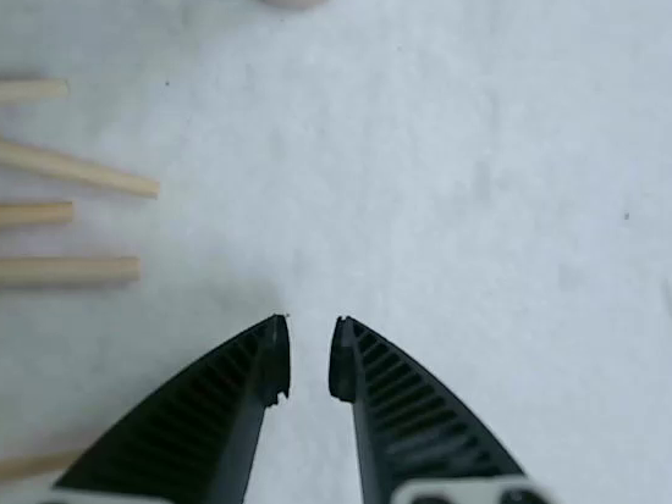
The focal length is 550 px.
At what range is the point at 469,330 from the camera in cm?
18.8

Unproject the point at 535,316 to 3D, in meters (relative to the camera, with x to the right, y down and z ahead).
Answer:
(0.071, 0.023, 0.198)

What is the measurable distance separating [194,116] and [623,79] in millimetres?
163

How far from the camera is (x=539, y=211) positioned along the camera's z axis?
19.8cm

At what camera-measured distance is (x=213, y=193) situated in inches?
6.22

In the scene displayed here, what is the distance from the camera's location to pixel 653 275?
218 mm

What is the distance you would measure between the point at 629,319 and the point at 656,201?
4.8 cm

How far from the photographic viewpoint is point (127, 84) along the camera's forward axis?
15.1 centimetres

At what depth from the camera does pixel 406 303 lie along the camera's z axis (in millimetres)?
179

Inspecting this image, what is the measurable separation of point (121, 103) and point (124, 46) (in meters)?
0.016

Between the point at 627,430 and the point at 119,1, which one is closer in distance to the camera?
the point at 119,1

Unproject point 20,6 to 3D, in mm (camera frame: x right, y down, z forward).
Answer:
(-82, -64, 142)

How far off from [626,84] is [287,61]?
13.5 centimetres

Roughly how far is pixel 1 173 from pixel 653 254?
22.4 cm

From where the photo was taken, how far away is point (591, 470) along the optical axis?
0.206 metres

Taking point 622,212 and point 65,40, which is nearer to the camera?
point 65,40

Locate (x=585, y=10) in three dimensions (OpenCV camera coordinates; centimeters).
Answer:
(9.3, -9.0, 20.8)

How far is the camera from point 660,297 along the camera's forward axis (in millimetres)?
219

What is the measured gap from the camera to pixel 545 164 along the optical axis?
19.9 centimetres

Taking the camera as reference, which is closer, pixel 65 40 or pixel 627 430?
pixel 65 40

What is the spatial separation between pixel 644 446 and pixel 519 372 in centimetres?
6.7
